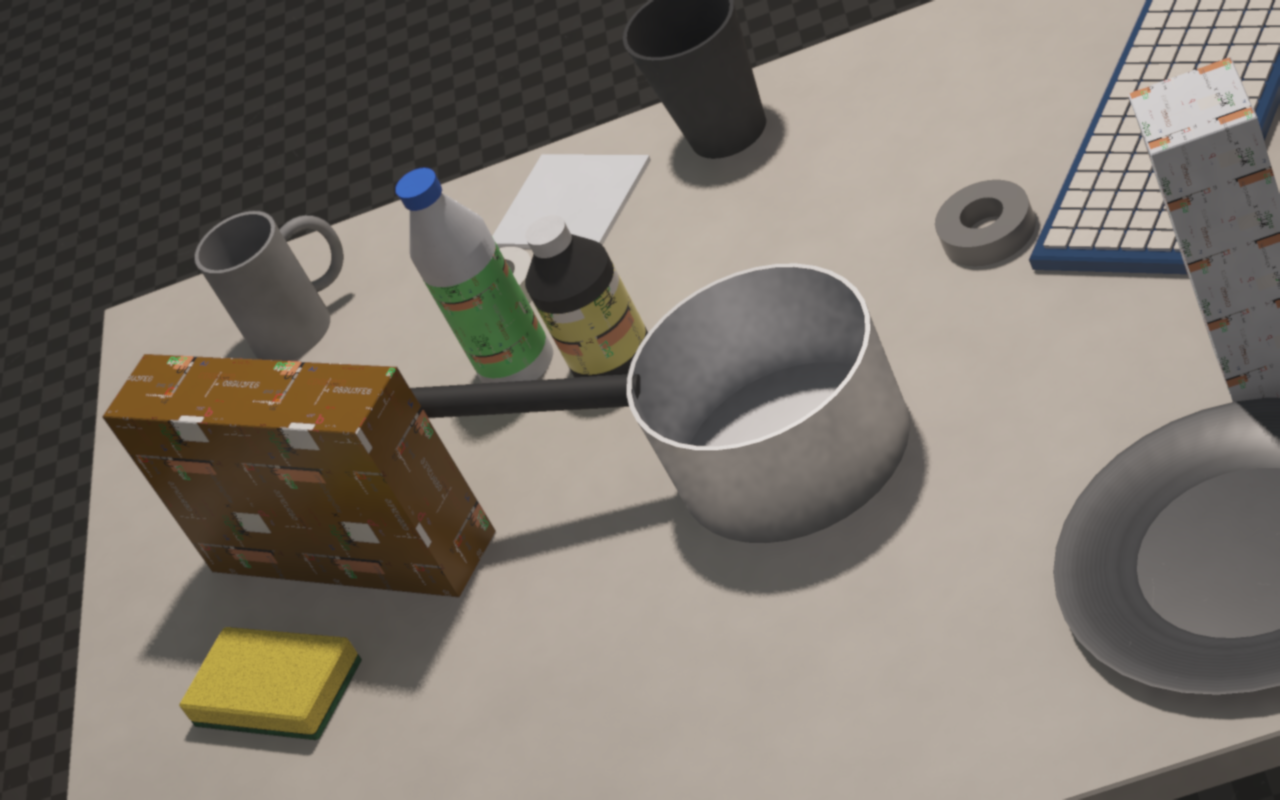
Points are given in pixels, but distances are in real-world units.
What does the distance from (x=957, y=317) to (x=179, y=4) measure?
7.456 ft

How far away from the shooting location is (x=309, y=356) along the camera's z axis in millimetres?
2201

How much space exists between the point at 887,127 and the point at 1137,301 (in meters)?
0.308

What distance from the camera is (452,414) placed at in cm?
191.8

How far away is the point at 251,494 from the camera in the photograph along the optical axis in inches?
76.85

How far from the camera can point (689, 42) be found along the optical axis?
2189mm

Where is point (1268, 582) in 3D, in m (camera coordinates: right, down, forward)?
(0.375, 0.109, 1.688)

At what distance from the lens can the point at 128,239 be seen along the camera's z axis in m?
3.623

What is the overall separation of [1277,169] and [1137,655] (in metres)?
0.434

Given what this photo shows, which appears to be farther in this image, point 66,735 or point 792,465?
point 66,735

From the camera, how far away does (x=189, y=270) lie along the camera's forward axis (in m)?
3.523

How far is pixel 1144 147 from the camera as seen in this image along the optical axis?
1983 millimetres

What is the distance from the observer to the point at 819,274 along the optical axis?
6.231 feet

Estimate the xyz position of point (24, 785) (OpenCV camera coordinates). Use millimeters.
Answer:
(-646, 404, 2969)

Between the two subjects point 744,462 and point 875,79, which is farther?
point 875,79

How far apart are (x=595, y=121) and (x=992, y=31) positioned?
1299mm

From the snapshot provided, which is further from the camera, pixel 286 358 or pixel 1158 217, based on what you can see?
pixel 286 358

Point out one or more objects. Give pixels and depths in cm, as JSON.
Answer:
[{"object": "cup", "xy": [699, 72], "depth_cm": 211.4}, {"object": "sponge", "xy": [271, 683], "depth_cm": 191.7}]
